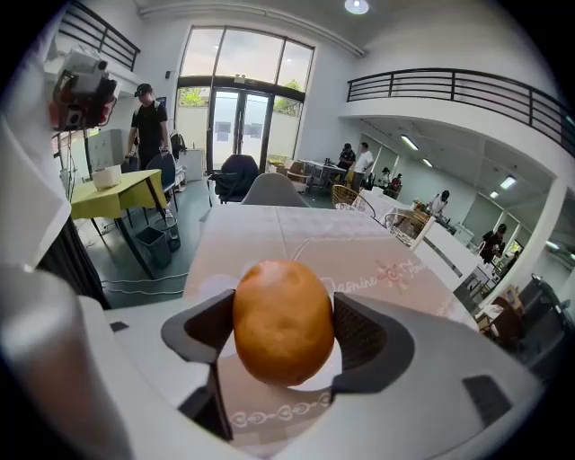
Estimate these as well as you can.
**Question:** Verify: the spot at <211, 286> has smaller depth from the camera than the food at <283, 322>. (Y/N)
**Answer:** N.

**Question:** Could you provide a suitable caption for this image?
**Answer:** A robotic gripper grasps an orange fruit over a table in a bright, busy workspace.

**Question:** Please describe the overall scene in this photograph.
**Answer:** A gripper holds a round orange fruit above a table with a pale, patterned covering. Beyond it is a spacious, high-ceilinged room with white walls, tall glass doors and windows, and a railed upper level. Several people are standing among the tables and chairs in the background.

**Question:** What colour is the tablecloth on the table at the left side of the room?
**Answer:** The tablecloth on the left is yellow-green.

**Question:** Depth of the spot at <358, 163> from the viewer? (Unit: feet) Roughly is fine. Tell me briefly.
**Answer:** 11ft or so.

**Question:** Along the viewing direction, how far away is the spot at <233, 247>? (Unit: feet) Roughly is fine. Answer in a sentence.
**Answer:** That's 1ft.

